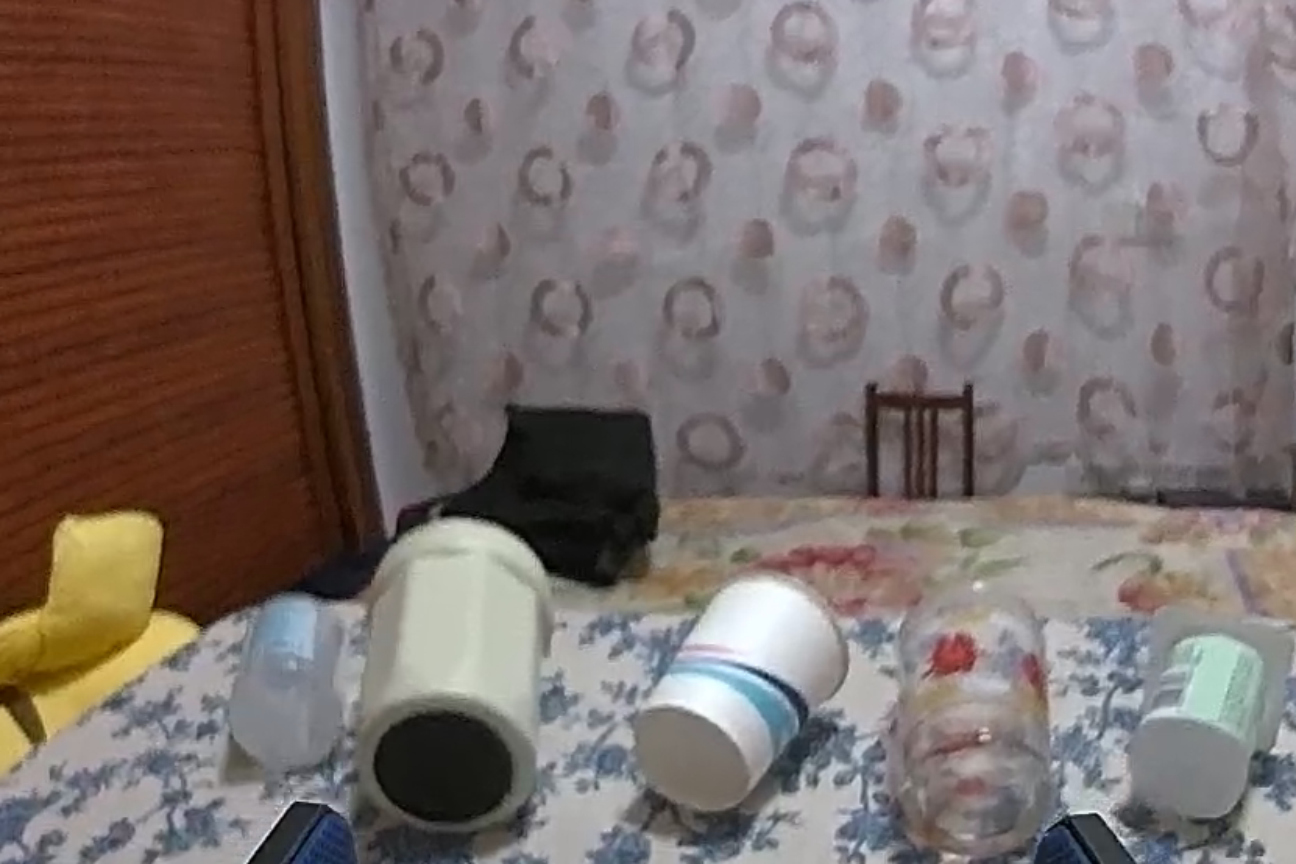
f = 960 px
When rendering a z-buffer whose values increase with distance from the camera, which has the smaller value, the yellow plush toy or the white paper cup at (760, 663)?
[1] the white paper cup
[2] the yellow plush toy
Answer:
1
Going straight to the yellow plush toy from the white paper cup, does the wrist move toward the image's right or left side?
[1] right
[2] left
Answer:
2
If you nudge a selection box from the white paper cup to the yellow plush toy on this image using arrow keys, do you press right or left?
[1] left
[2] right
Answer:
1
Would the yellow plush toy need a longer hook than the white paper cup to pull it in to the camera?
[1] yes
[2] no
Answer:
1
